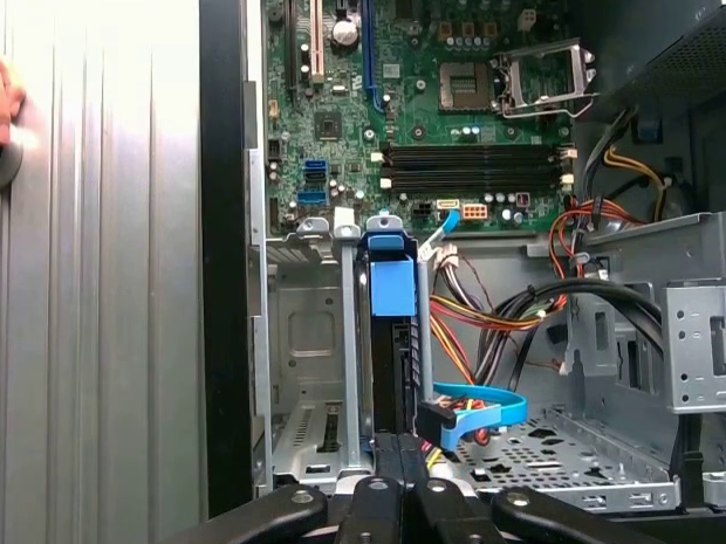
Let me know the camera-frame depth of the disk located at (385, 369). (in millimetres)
I'd estimate 225 millimetres.
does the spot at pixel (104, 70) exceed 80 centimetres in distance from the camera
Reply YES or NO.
NO
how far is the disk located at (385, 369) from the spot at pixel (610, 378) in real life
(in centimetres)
Around 20.2 centimetres, point to point.
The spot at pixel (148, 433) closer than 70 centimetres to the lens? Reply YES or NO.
YES
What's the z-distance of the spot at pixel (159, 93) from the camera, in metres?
Looks like 0.381 metres.
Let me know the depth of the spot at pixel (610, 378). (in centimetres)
It's 33.3 centimetres away.
